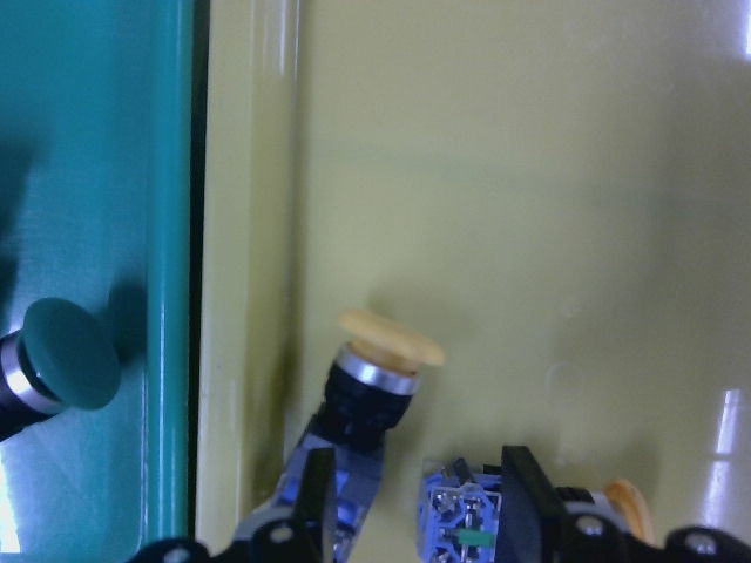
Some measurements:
The lateral offset of the shallow green plastic tray located at (95, 73) from the gripper fingertips is 11 centimetres to the left.
In the eye-in-hand camera, the up/down gap between the gripper's aim and the shallow green plastic tray located at (95, 73) is 13 centimetres up.
The image puts the shallow green plastic tray located at (95, 73) at a depth of 19 centimetres.
